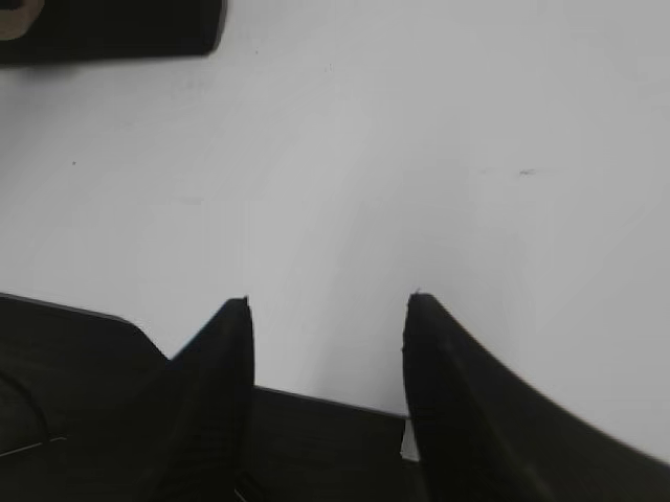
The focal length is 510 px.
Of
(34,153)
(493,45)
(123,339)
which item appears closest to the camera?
(123,339)

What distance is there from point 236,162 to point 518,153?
0.699ft

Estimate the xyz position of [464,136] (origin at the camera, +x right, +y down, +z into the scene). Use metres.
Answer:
(0.098, -0.073, 0.396)

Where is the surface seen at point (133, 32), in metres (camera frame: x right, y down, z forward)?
(-0.152, -0.148, 0.385)

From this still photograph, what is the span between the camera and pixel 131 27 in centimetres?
38.1

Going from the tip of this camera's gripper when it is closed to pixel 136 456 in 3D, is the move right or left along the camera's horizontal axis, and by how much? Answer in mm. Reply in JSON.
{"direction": "left", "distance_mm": 23}

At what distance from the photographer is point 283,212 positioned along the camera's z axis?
0.365 m

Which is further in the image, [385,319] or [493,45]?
[493,45]

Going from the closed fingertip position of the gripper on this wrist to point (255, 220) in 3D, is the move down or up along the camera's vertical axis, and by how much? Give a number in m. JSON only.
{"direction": "up", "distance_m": 0.034}

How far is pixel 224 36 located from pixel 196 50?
0.106 feet

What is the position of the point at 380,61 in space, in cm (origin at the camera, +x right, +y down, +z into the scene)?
(3.5, -14.0, 42.1)

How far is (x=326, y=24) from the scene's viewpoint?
1.424 ft

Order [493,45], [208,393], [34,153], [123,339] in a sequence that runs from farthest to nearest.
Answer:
[493,45]
[34,153]
[123,339]
[208,393]

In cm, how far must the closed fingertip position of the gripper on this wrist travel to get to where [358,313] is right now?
22.0

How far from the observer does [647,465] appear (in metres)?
0.062

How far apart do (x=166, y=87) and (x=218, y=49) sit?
0.053m

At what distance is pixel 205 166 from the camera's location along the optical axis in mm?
377

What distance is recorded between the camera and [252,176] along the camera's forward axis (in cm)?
37.5

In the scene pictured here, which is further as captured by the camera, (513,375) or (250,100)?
(250,100)

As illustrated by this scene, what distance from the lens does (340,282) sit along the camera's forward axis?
0.346 m

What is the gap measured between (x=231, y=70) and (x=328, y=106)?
3.28 inches

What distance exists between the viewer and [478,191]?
0.377 m

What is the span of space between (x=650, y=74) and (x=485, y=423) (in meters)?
0.454

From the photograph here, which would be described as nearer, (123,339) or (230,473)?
(230,473)

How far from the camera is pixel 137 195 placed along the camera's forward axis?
0.366 meters

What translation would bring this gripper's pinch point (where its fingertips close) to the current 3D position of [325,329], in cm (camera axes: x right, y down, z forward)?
(-0.7, 3.8, 21.2)

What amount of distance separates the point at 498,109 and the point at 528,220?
3.79 inches
